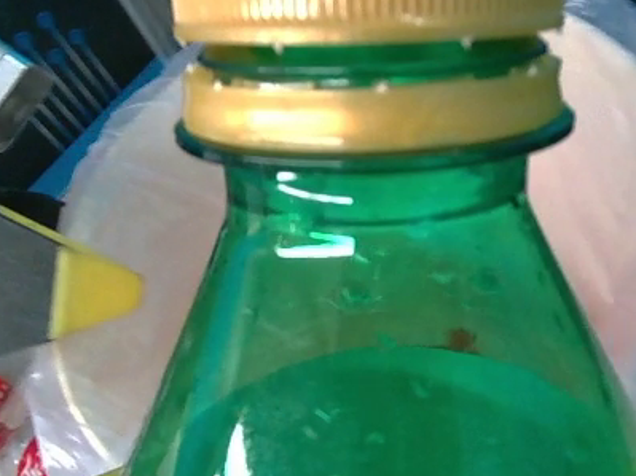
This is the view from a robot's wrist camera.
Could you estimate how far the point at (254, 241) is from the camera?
Looks like 6.2 centimetres.
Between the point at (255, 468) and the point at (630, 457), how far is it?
Roughly 3.8 centimetres.
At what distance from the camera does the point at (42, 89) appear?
Depth: 30.5 centimetres.
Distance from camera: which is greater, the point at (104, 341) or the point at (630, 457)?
That would be the point at (104, 341).
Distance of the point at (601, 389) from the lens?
It's 6.1 centimetres away.
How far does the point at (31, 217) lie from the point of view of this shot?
Approximately 34.3 centimetres.
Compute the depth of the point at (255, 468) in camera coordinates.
Somewhere near 5.6 centimetres.
